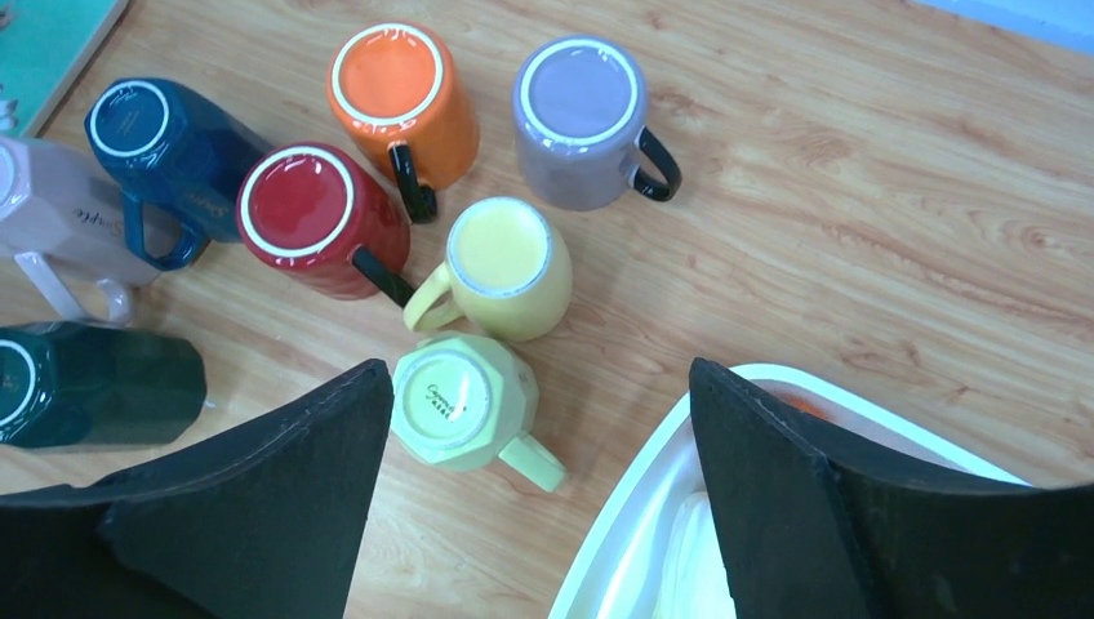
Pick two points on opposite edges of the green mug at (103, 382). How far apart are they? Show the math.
Physical size ≈ 7.0 cm
Opposite edges: (103, 326), (103, 444)
Apparent size = 444 - 326 = 118 px
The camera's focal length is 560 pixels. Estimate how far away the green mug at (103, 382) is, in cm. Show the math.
Depth = focal length · physical size / apparent size = 560 · 7.0 / 118 = 33.2 cm
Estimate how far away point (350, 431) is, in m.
0.116
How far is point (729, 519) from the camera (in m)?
0.114
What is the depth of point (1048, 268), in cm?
38.5
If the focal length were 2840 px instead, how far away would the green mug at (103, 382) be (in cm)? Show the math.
Depth = focal length · physical size / apparent size = 2840 · 7.0 / 118 = 168.5 cm
